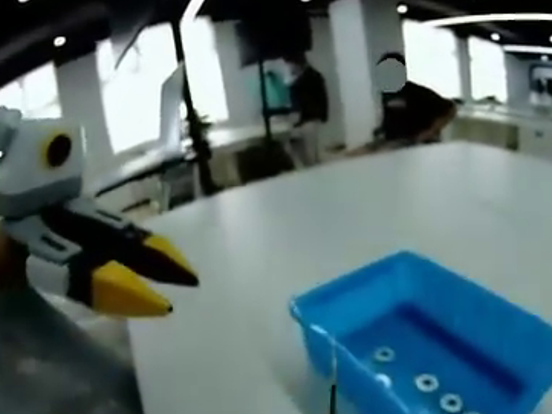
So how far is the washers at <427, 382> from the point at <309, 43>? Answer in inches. 72.1
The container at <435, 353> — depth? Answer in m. 0.205
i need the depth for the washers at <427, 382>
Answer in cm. 18.2
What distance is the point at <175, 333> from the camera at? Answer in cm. 29.8
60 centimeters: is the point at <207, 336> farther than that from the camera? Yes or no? No.
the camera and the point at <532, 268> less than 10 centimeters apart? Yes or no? No.
